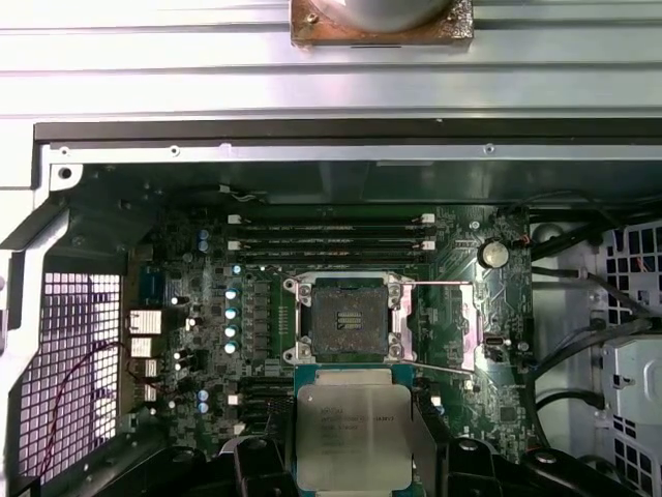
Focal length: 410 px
**Question:** Could you estimate how far the cpu cover at (x=453, y=327) is from the camera? [cm]
**Answer:** About 31.9 centimetres.

**Question:** Which is nearer to us in this shot, pixel (x=529, y=135) or pixel (x=337, y=402)?
**Answer:** Pixel (x=337, y=402).

**Question:** depth of pixel (x=512, y=323)
[cm]
**Answer:** About 31.8 centimetres.

**Question:** What's the distance from my viewpoint to pixel (x=44, y=200)? [cm]
**Answer:** About 18.2 centimetres.

**Question:** Estimate depth: pixel (x=395, y=112). [cm]
**Answer:** About 34.6 centimetres.

**Question:** Depth estimate for pixel (x=156, y=269), please. [cm]
**Answer:** About 32.5 centimetres.

